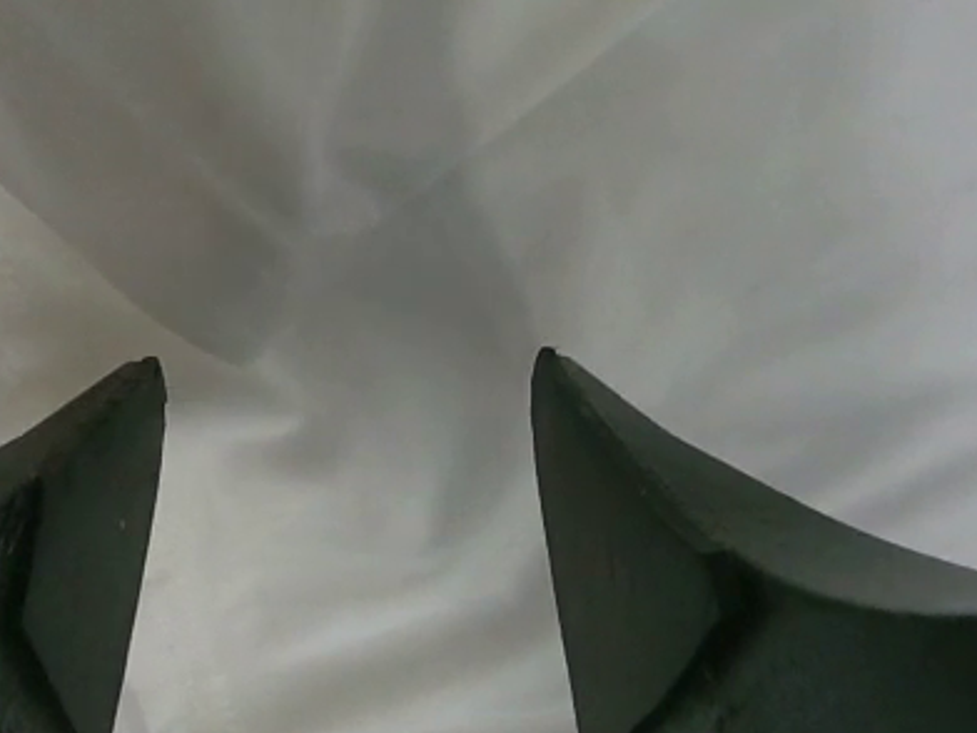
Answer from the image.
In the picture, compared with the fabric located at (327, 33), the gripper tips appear lower.
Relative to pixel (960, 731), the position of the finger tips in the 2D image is higher.
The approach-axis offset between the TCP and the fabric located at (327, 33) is 34 mm.
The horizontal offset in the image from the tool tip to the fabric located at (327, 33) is 2 mm to the left.
